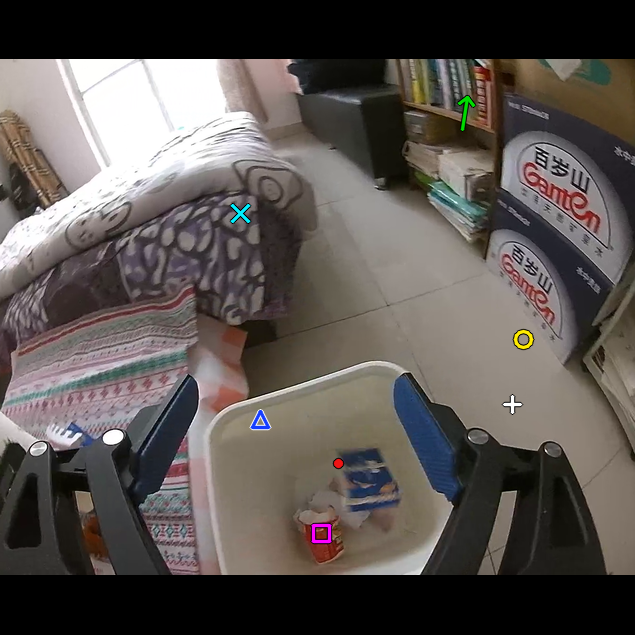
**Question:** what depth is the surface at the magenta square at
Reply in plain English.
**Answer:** Approximately 34 cm.

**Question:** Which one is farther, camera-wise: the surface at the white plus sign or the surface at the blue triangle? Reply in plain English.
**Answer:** The surface at the white plus sign is further away.

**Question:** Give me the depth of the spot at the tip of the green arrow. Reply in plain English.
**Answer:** The spot at the tip of the green arrow sits about 51 cm away.

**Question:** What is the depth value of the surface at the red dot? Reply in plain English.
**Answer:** Close to 42 cm.

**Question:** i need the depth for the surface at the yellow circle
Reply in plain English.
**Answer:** Roughly 54 cm from the viewpoint.

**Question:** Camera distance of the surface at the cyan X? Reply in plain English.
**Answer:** Roughly 46 cm from the viewpoint.

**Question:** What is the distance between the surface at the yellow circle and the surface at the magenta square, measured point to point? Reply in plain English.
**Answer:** Around 57 cm, point to point.

